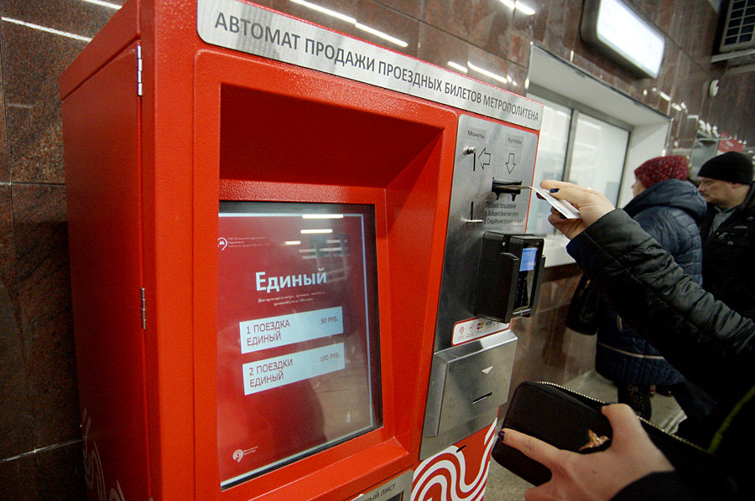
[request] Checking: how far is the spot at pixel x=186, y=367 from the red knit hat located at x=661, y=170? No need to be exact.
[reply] 78 inches.
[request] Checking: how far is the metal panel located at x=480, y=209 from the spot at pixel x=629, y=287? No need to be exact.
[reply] 13 inches.
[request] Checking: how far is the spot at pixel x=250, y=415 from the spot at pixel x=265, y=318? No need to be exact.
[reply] 6 inches.
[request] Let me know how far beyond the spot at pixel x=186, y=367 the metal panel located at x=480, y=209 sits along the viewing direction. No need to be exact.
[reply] 12 inches.
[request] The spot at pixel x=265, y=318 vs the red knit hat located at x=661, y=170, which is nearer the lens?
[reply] The spot at pixel x=265, y=318.
